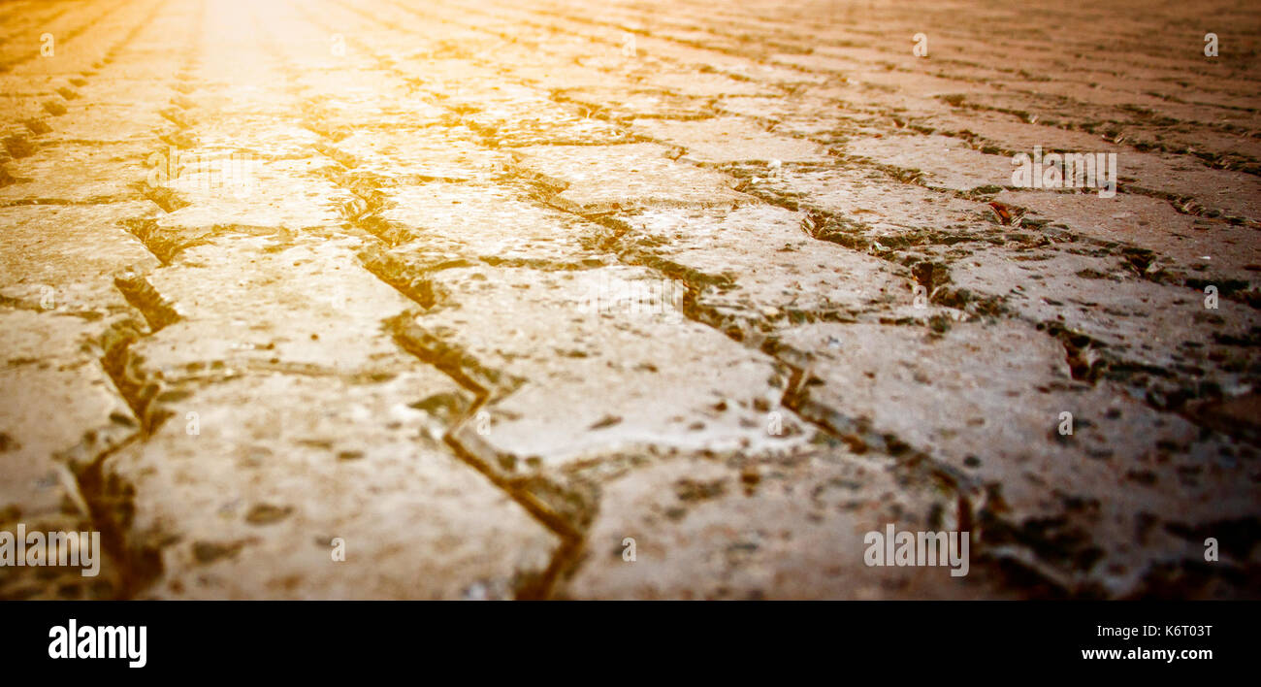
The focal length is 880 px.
Operator: What's the range from the camera to the paving stone at (322, 498)?
Options: 27.4 cm | 43.1 cm | 17.4 cm | 67.8 cm
Robot: 27.4 cm
